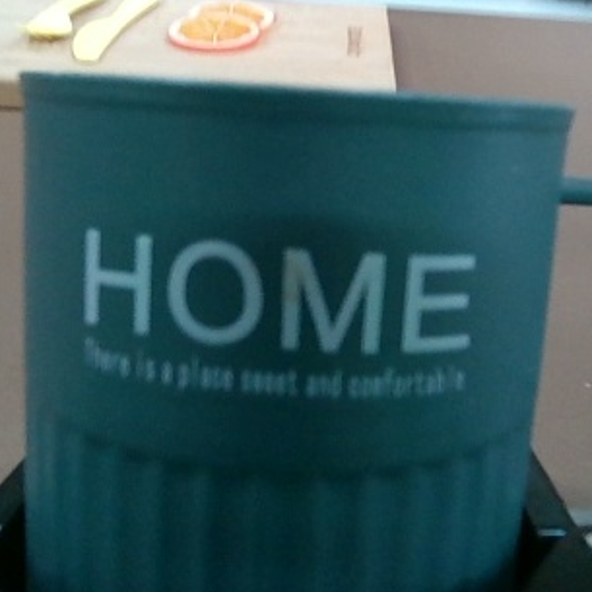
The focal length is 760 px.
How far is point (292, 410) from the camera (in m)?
0.079
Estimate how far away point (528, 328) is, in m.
0.093
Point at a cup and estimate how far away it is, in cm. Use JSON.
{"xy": [286, 284], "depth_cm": 7.7}
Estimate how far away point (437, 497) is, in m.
0.086
